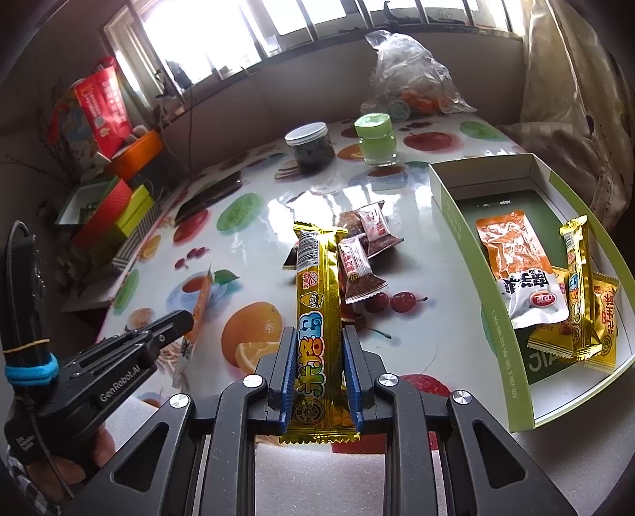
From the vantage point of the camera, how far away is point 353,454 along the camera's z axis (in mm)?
116

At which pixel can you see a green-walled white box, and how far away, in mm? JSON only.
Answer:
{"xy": [472, 254], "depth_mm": 154}

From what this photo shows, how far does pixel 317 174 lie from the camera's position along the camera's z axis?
348 mm

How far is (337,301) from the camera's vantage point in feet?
0.39

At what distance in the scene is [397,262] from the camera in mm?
200

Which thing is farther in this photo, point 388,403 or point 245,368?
point 245,368

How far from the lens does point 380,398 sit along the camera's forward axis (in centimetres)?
7.4

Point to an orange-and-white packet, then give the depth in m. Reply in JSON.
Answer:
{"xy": [516, 270], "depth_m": 0.133}

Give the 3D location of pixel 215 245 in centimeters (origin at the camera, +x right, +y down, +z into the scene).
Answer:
(-14.2, -3.4, 32.0)

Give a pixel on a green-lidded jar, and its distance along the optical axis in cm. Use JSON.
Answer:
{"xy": [375, 139], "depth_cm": 28.6}

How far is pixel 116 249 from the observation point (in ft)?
1.48

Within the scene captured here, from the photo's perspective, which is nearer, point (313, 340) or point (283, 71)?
point (313, 340)

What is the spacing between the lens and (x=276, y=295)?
224mm

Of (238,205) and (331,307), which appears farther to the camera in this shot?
(238,205)

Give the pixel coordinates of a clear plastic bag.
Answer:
(409, 76)

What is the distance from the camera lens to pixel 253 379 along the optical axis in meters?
0.08

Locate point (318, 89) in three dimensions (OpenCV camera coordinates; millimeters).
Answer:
(5, -445, 479)

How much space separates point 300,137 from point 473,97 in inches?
19.79

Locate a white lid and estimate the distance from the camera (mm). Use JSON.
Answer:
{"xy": [306, 132], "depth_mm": 336}

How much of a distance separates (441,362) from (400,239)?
107 millimetres

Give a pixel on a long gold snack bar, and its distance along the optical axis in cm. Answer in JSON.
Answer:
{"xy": [318, 314], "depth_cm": 11.3}

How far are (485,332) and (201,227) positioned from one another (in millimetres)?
408

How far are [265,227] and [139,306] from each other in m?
0.24
